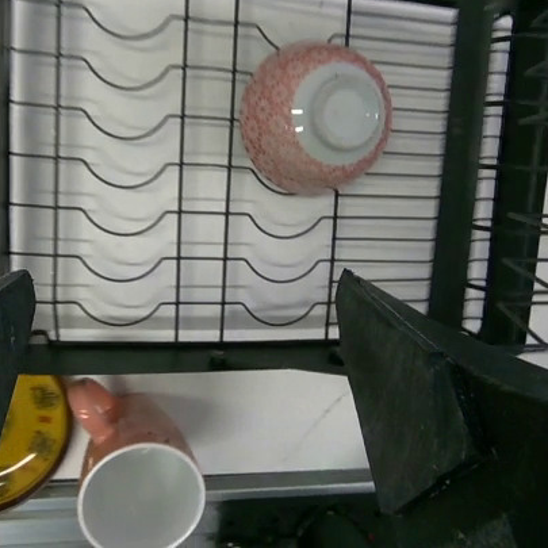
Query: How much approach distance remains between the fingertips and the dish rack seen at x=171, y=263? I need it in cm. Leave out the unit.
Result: 15.5
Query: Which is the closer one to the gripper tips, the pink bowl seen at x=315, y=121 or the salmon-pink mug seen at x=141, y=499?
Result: pink bowl
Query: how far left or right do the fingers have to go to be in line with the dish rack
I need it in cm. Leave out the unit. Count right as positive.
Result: -1.9
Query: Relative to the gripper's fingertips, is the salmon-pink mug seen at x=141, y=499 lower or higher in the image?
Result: lower
